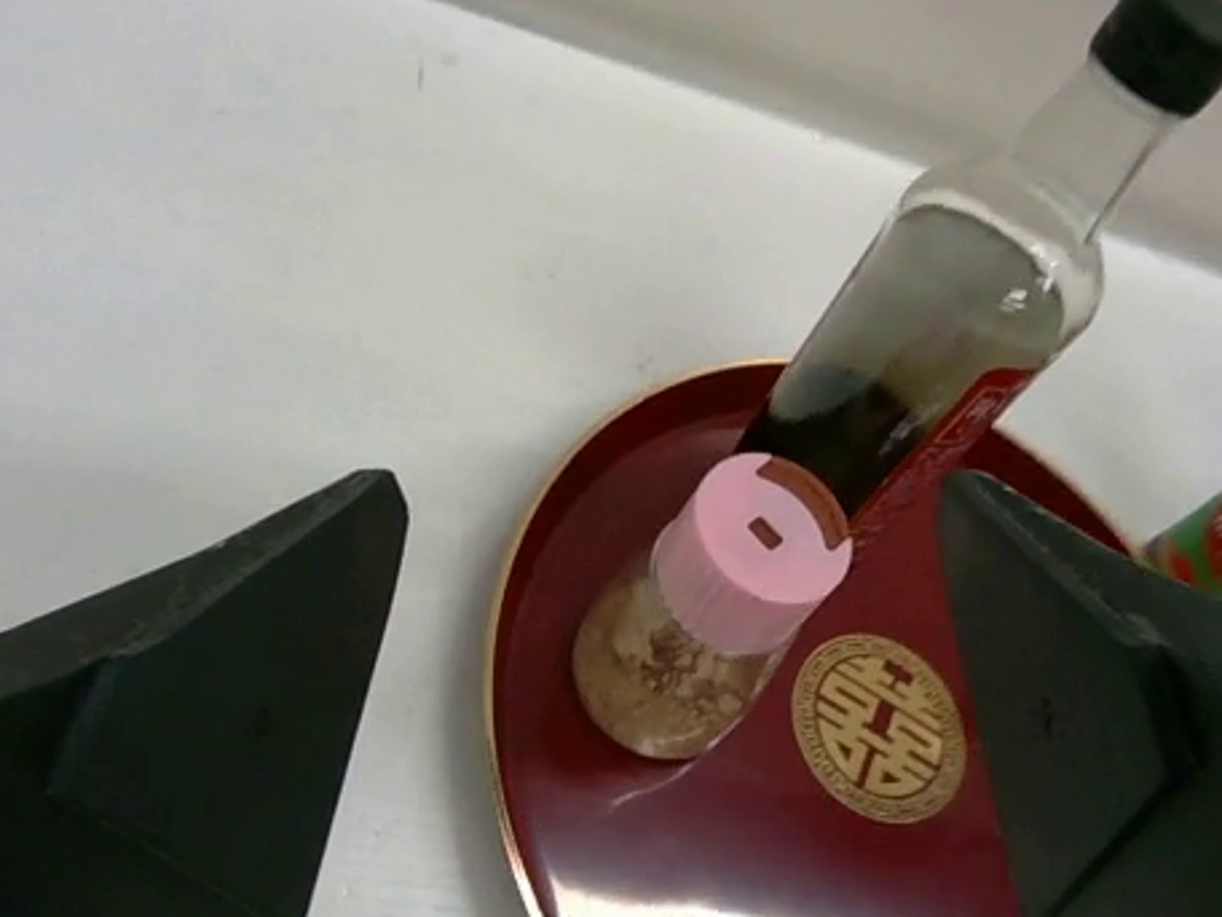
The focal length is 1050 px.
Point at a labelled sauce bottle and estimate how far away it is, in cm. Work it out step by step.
Location: (971, 290)
Edges: (926, 174), (1092, 314)
Size in pixels = sqrt((1092 - 926)^2 + (314 - 174)^2) = 217 px
Physical size ≈ 6.1 cm
Distance from the camera = focal length * physical size / size in pixels = 1050 * 6.1 / 217 = 29.5 cm
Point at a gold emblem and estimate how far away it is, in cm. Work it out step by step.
Location: (874, 714)
Edges: (877, 636), (877, 819)
Size in pixels = 819 - 636 = 183 px
Physical size ≈ 6.8 cm
Distance from the camera = focal length * physical size / size in pixels = 1050 * 6.8 / 183 = 39.0 cm
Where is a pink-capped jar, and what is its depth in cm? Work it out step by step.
Location: (684, 634)
Edges: (646, 554), (778, 659)
Size in pixels = sqrt((778 - 646)^2 + (659 - 554)^2) = 169 px
Physical size ≈ 4.8 cm
Distance from the camera = focal length * physical size / size in pixels = 1050 * 4.8 / 169 = 29.8 cm
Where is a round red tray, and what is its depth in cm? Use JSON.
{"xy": [810, 867], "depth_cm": 34.2}
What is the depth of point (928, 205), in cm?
29.5
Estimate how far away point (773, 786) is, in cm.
35.4
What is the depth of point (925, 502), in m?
0.455
